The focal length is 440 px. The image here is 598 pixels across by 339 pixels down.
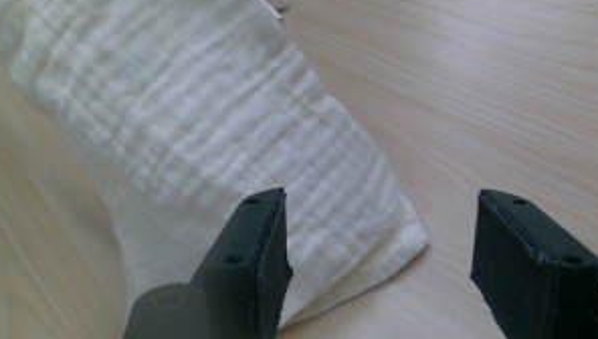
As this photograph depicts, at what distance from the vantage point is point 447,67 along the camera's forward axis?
0.251 meters

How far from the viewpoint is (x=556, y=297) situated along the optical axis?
6.6cm

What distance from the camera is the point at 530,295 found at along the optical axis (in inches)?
2.87

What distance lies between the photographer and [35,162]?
1.019ft

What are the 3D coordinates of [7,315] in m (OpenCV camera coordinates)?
(-0.141, 0.072, 0.223)

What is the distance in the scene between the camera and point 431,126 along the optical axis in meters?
0.223

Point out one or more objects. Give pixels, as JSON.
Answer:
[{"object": "cloth", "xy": [207, 126]}]

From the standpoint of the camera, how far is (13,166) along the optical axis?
31.5cm

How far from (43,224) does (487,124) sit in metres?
0.250

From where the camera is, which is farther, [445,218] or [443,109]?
[443,109]

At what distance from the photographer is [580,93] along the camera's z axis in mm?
208

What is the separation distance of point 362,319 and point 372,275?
0.061 feet

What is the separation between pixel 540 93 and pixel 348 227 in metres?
0.127

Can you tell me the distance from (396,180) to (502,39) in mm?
121

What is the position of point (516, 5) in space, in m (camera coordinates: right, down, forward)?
(0.138, -0.105, 0.272)

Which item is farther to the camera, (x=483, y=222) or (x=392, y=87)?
(x=392, y=87)

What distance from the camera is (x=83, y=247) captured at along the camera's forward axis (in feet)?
0.787

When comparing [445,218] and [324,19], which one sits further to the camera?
[324,19]
